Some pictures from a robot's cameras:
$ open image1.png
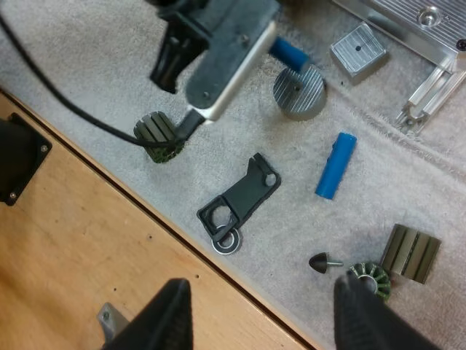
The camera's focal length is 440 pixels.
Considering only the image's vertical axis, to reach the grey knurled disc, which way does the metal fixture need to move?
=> Up
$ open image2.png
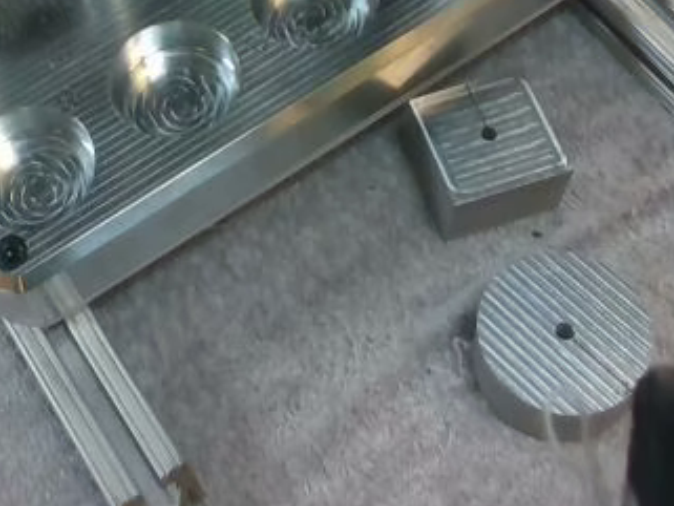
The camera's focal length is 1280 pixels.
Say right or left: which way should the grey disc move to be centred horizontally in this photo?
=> Left
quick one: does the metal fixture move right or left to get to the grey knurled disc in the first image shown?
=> Left
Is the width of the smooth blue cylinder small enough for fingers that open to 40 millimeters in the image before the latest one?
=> Yes
